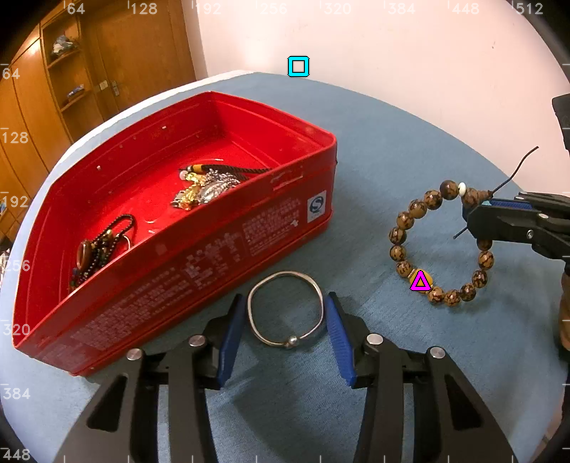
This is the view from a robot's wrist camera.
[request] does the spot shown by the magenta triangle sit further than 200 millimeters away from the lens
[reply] no
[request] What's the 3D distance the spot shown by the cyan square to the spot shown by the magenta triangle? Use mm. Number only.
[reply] 816
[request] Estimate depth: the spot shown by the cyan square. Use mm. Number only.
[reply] 603
